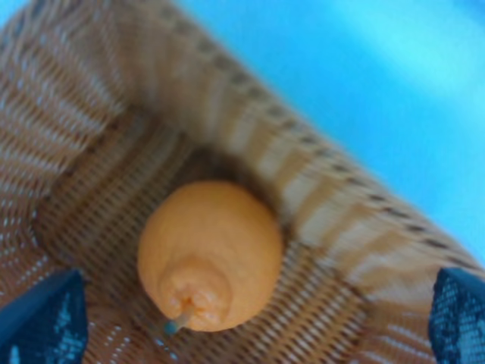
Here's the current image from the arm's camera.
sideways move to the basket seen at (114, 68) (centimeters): left: 8
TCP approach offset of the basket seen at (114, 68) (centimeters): 17
